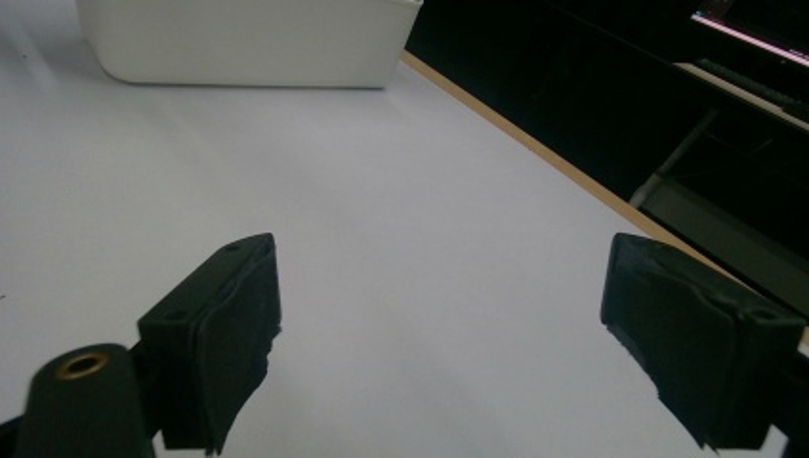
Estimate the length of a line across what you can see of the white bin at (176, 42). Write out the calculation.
Actual size ≈ 25.8 cm
Edges: (90, 43), (403, 43)
Size in the image = 403 - 90 = 313 px
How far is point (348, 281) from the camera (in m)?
0.228
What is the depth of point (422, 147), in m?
0.381
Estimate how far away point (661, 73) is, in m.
0.997
